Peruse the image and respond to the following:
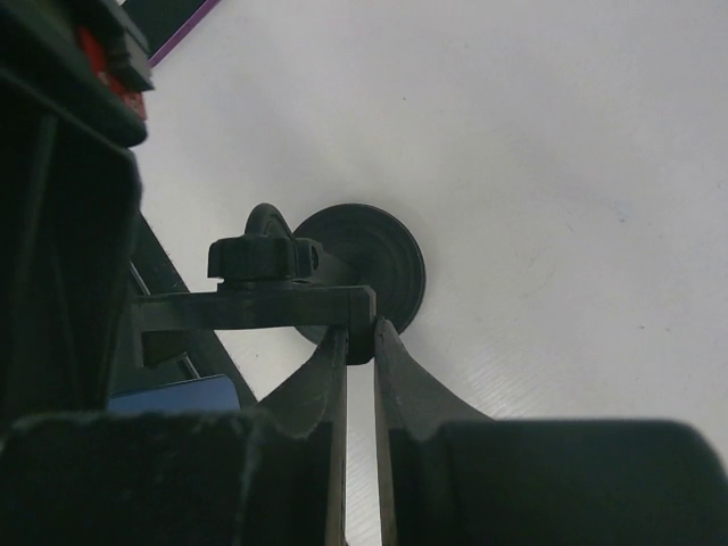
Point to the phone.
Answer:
(171, 396)

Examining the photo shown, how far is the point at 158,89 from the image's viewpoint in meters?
0.406

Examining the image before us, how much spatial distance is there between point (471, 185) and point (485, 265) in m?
0.064

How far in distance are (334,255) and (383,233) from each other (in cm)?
4.0

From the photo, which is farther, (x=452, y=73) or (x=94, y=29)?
(x=452, y=73)

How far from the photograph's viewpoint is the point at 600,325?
31.4 centimetres

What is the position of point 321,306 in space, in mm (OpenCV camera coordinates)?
(-14, 9, 139)

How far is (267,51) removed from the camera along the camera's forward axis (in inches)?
15.51

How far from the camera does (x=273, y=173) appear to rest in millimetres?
373

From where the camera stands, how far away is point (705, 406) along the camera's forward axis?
0.970ft

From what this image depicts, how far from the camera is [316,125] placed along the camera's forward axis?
1.227 feet

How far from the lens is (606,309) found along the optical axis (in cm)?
31.5

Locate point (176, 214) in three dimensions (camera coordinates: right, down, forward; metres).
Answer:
(-0.163, -0.056, 0.381)

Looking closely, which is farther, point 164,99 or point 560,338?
point 164,99

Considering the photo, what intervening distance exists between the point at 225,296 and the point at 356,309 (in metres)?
0.040

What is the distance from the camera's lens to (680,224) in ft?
1.041

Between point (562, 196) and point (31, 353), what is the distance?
0.342m

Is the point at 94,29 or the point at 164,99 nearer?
the point at 94,29
